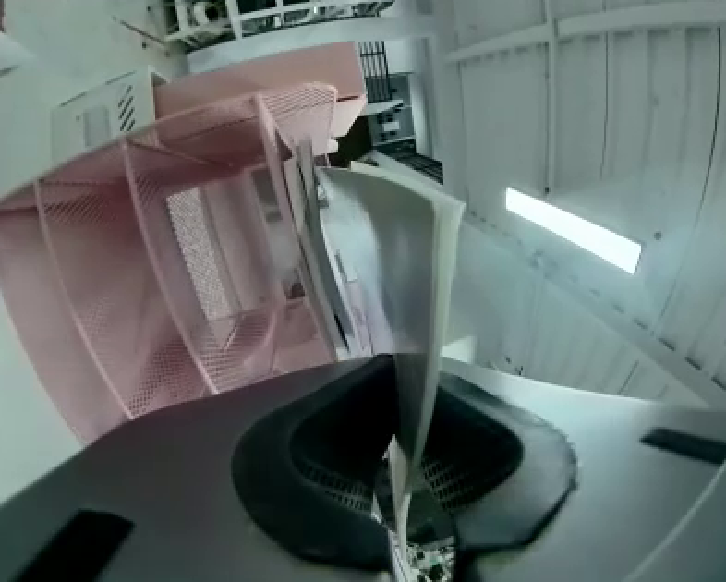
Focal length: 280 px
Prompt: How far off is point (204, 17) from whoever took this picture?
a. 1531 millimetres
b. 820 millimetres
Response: a

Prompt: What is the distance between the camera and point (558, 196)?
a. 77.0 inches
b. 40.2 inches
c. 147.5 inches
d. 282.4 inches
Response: a

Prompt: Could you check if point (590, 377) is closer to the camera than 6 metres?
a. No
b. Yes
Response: b

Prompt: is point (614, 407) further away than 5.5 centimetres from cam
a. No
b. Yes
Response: b

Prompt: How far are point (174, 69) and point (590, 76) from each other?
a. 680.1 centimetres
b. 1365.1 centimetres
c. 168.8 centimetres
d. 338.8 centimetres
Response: d

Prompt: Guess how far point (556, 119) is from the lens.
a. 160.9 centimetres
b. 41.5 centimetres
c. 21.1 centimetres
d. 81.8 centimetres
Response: a

